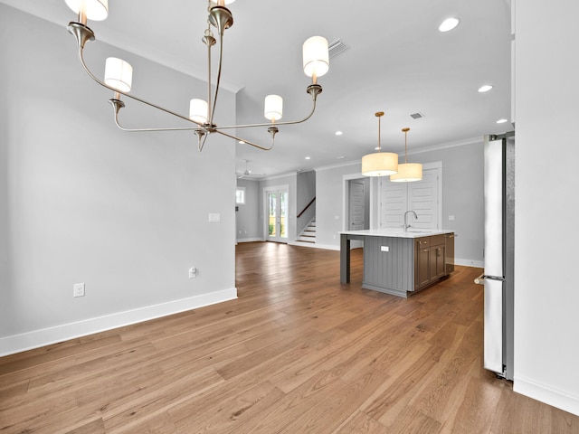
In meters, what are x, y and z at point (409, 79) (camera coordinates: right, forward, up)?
(1.53, 3.10, 1.76)

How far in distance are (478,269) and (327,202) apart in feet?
15.1

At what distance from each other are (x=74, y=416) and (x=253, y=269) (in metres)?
3.85

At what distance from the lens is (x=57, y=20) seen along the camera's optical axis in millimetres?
2123

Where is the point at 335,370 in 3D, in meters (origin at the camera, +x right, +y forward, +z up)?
(0.33, 1.76, -1.11)

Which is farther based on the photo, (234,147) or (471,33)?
(234,147)

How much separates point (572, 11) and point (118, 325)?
162 inches

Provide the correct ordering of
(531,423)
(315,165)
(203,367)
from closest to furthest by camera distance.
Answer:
1. (531,423)
2. (203,367)
3. (315,165)

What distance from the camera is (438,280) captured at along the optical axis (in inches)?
166

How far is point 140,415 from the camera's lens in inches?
53.3

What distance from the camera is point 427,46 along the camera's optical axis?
251cm

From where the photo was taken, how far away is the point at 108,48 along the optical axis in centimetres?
236

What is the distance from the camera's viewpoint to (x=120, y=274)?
2453 mm

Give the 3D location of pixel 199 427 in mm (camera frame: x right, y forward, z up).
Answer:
(-471, 1276, -1101)

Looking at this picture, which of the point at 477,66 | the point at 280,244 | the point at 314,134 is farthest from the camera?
the point at 280,244

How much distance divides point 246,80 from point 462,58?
8.23 feet

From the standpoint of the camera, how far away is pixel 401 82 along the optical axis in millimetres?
3188

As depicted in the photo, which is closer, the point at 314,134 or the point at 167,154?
the point at 167,154

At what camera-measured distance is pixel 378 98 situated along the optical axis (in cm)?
359

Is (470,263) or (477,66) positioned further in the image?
(470,263)

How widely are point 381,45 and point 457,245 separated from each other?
16.7ft

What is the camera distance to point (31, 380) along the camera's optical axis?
1653 millimetres

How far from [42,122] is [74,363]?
77.9 inches
